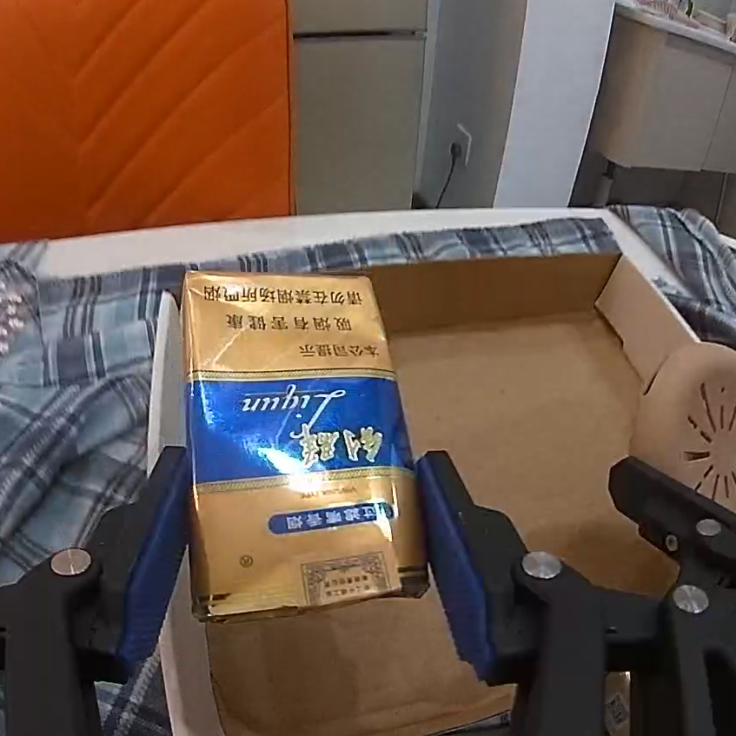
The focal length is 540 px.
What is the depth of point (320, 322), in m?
0.134
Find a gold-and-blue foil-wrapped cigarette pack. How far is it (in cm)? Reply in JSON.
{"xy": [304, 502], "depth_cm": 10.2}
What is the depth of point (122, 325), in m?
0.272
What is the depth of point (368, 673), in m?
0.151
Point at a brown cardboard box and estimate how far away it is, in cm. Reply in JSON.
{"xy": [527, 365], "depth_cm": 24.9}
